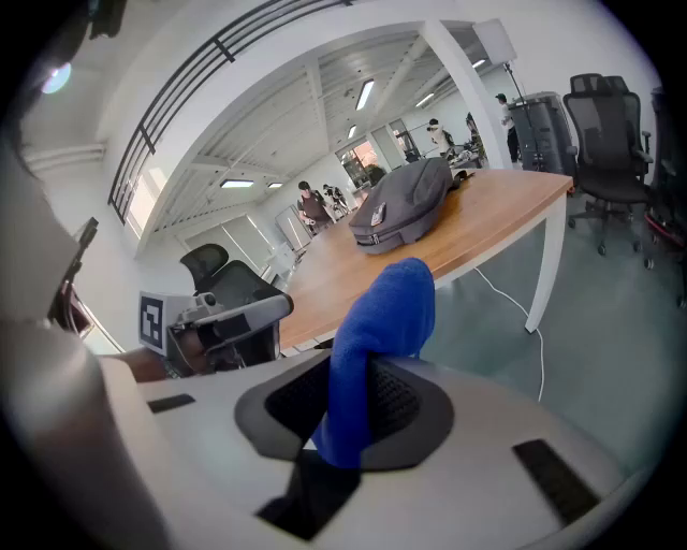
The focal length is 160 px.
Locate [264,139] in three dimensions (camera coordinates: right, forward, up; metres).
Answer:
(-1.540, 2.426, 2.534)

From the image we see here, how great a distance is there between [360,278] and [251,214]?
19.929 feet

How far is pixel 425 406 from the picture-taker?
0.045 meters

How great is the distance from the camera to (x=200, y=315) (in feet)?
0.505

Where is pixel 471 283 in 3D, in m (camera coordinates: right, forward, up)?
(0.959, 1.041, -0.093)

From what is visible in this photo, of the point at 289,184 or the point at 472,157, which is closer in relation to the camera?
the point at 472,157

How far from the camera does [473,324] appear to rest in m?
0.841

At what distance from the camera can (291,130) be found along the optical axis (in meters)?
2.677

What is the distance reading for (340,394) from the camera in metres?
0.084

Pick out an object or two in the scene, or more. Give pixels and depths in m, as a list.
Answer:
- backpack (408, 202): 0.391 m
- blue cloth (379, 349): 0.095 m

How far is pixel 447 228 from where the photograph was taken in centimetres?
36.5

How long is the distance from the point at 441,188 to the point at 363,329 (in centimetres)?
49.3

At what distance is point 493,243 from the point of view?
0.261m

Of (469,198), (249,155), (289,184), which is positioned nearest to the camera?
(469,198)

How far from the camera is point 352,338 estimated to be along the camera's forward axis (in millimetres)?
95

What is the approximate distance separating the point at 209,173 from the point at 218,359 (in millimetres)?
3636

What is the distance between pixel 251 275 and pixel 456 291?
1487 mm

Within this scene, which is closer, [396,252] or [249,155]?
[396,252]
